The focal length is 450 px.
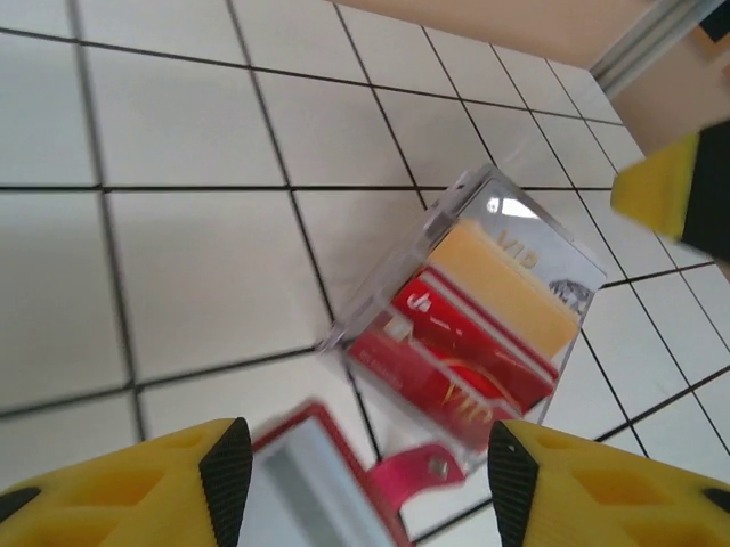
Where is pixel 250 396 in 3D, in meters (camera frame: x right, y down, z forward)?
(-0.051, 0.054, 0.205)

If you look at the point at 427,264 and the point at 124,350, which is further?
the point at 427,264

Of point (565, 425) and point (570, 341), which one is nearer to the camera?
point (570, 341)

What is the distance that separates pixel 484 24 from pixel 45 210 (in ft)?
1.528

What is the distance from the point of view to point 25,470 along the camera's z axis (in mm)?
157

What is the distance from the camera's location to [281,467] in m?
0.196

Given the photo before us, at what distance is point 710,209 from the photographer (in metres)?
0.138

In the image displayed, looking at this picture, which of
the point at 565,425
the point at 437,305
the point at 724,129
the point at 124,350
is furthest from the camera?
the point at 565,425

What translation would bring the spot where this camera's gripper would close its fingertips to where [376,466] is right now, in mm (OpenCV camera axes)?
(5, 57, 122)

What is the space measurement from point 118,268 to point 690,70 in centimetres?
68.4

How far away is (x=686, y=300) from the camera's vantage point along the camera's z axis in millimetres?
435

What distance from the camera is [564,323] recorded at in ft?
0.774

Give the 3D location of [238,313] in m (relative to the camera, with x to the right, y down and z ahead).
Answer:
(-0.061, 0.018, 0.221)

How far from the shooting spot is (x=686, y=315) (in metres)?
0.422

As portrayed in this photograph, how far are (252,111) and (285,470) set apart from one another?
0.702 feet

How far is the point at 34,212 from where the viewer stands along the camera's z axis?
0.651 feet

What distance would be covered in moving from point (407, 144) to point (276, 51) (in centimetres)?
11.7

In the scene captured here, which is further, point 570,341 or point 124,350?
point 570,341

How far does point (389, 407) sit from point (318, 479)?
5.2cm

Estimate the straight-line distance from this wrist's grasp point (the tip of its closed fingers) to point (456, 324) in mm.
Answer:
129

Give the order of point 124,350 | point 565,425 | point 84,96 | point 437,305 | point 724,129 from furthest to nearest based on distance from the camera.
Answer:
point 565,425 > point 84,96 > point 437,305 > point 124,350 > point 724,129

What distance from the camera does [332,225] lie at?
0.274 m

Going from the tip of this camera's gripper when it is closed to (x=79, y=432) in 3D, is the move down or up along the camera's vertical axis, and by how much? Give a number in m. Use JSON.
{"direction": "down", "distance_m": 0.025}

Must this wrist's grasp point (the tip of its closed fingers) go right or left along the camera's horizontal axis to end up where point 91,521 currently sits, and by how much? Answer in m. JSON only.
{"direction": "left", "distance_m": 0.036}

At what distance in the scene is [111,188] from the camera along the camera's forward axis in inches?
8.65

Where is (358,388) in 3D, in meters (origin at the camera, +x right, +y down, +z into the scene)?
(-0.002, 0.057, 0.232)

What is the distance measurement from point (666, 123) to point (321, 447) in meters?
0.633
